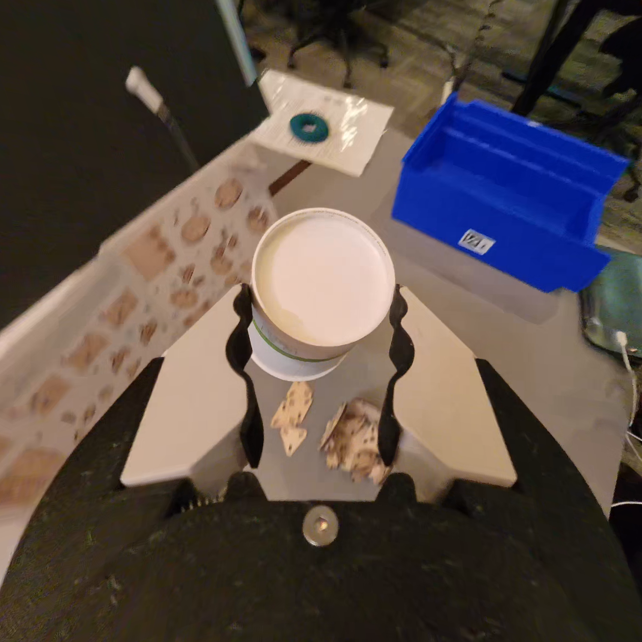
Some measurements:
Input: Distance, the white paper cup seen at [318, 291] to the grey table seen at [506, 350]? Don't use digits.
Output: Three hundred seventy-five millimetres.
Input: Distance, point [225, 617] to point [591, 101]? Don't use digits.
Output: Three thousand one hundred nine millimetres.
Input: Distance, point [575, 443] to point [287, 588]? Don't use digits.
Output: Four hundred forty-nine millimetres.
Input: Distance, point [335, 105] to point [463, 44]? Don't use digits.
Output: Two thousand five hundred fifty-one millimetres.
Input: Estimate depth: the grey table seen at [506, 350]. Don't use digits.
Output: Four hundred one millimetres.
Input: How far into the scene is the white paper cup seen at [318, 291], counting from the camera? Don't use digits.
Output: One hundred twenty-seven millimetres.
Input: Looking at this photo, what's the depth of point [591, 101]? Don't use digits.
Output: Two thousand fourteen millimetres.
